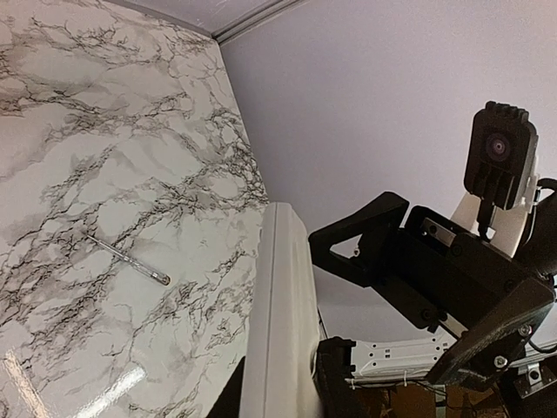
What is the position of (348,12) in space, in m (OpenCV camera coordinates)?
(0.146, -0.457, 0.547)

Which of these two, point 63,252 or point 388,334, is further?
point 388,334

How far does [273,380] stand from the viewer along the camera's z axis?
0.062m

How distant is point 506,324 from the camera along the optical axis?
90 millimetres

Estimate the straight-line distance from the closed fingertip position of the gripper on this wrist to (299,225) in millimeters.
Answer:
64

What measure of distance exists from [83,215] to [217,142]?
317mm

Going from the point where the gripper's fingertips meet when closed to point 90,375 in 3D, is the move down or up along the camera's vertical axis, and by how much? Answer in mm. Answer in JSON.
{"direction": "down", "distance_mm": 116}

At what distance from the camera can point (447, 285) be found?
160 millimetres

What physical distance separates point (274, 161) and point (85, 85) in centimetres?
46.6

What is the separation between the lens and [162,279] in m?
0.355

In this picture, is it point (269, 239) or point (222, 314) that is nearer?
point (269, 239)

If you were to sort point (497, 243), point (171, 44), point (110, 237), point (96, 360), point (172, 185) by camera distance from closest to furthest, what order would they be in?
point (497, 243) → point (96, 360) → point (110, 237) → point (172, 185) → point (171, 44)

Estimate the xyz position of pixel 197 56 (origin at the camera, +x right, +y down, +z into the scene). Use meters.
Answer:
(-0.184, -0.338, 0.547)

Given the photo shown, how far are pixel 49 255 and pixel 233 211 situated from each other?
34.7 centimetres

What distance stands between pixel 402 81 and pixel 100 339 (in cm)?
67.8

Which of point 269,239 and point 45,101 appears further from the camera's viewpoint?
point 45,101

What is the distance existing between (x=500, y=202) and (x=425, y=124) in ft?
1.626

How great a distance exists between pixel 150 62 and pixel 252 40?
0.324m

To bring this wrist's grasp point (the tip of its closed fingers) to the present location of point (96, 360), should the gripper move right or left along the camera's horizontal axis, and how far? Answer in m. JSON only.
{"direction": "left", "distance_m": 0.203}

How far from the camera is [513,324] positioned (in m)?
0.091

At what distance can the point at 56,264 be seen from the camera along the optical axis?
23.7cm

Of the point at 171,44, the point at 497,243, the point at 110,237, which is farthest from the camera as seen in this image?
the point at 171,44

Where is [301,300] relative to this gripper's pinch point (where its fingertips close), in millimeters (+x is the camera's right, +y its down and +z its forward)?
(5, -25, 1)

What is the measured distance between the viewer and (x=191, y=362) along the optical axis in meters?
0.361

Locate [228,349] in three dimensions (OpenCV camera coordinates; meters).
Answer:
(-0.089, 0.215, 0.431)

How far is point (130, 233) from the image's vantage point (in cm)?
33.4

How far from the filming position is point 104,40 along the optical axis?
0.335 metres
